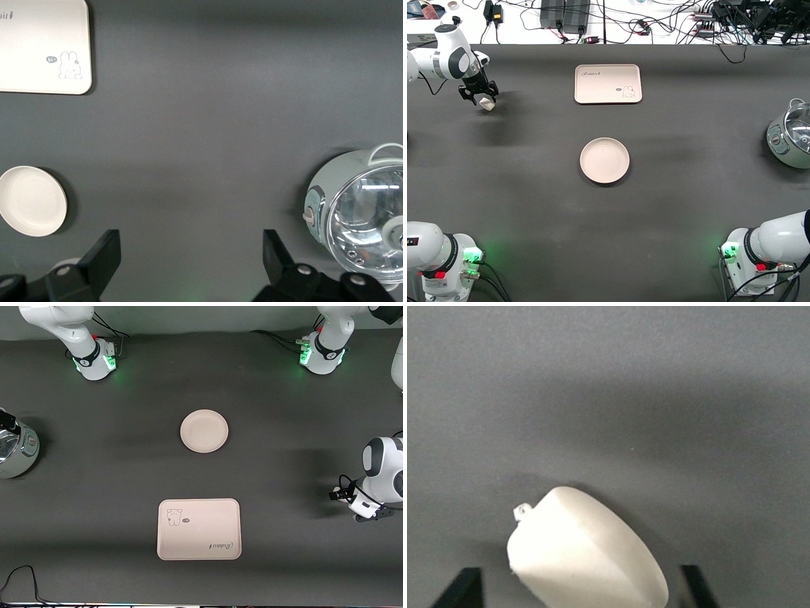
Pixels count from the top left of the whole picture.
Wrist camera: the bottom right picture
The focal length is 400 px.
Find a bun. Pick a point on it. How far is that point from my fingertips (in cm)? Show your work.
Where the fingertips would meet: at (582, 597), depth: about 16.4 cm
Bun: at (584, 581), depth: about 14.5 cm
Ahead = object depth - fingertip depth = 14.5 - 16.4 = -1.9 cm
Right of the fingertips: about 0.2 cm
Down from the fingertips: about -1.3 cm
Straight-line distance = sqrt(ahead^2 + right^2 + down^2) = sqrt((-1.9)^2 + 0.2^2 + (-1.3)^2) = 2.3 cm
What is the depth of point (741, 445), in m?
0.169
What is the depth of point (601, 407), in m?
0.167
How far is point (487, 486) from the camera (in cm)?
17.9
